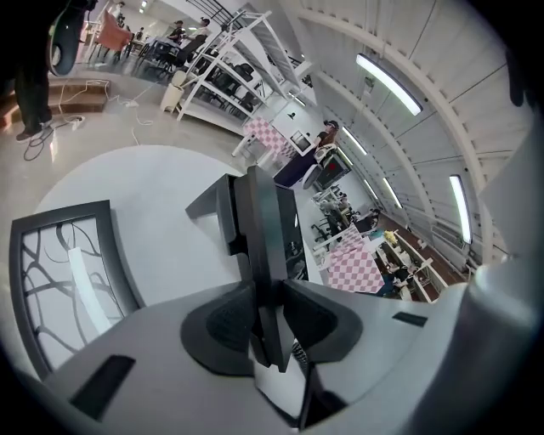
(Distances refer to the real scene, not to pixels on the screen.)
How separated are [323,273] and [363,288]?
2.366 feet

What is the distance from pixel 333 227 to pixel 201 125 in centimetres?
308.2

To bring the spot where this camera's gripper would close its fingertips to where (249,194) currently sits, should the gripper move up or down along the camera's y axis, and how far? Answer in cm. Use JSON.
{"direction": "up", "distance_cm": 7.0}

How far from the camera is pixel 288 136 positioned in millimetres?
1548

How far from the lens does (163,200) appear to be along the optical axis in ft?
0.458

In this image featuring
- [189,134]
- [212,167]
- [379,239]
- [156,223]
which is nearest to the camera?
[156,223]

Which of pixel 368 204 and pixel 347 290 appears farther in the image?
pixel 368 204

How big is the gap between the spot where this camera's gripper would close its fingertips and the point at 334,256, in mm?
1367

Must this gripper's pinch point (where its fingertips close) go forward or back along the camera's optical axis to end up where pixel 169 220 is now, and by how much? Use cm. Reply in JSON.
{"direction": "forward", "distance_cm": 2.4}

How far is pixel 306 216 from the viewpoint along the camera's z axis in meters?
2.927

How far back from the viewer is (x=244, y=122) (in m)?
2.885

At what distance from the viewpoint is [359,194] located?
185.30 inches

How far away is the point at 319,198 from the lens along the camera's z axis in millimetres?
5168

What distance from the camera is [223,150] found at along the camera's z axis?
5.987 feet

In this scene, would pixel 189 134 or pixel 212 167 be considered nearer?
pixel 212 167

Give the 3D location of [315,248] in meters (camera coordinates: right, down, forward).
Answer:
(0.824, 0.507, 2.089)

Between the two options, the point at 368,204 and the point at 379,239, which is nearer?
the point at 379,239

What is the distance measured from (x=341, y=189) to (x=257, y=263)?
5.981m

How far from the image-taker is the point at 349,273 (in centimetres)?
121.8

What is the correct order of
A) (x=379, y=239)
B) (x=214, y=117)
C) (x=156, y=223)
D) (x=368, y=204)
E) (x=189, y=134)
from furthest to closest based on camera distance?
(x=368, y=204) → (x=214, y=117) → (x=189, y=134) → (x=379, y=239) → (x=156, y=223)

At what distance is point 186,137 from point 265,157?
108.5cm

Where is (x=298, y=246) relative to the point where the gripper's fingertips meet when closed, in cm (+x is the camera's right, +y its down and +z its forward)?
(3.3, -1.7, 5.2)

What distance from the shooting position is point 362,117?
2574 millimetres

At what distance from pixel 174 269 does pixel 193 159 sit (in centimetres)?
20.8

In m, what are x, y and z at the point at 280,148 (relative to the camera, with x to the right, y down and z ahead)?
(0.170, -0.907, 1.511)

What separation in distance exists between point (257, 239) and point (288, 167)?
6.507ft

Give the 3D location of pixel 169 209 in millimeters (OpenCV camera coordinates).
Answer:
(-125, -12, 141)
